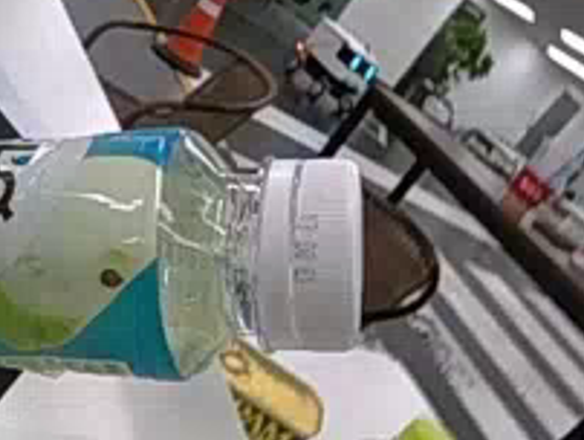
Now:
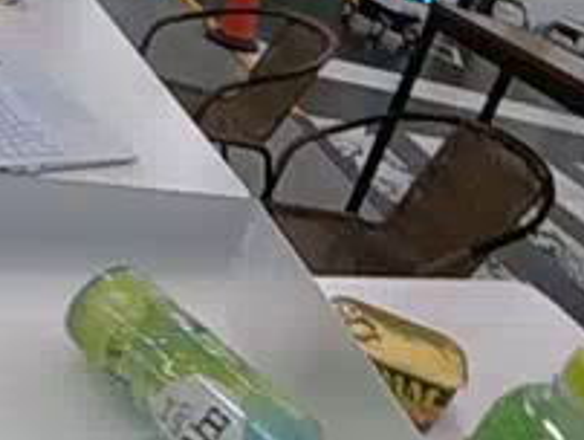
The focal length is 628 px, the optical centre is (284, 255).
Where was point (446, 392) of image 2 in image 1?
[299, 438]
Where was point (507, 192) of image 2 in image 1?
[398, 270]
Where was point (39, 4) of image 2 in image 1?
out of view
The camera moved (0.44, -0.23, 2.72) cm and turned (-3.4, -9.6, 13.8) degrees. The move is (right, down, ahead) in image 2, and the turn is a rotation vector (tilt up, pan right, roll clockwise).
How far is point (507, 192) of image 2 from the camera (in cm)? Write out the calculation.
In image 1: (398, 270)
Lens distortion: small
Without the rotation = (398, 270) rotated by (3.4, 9.6, -13.8) degrees = (506, 191)
Parallax in x = 506 - 507 = -1 px, too small to triangulate
Depth by eye: about 142.8 cm
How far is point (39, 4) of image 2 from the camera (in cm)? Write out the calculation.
In image 1: out of view, so can't triangulate
Depth by eye: about 131.1 cm
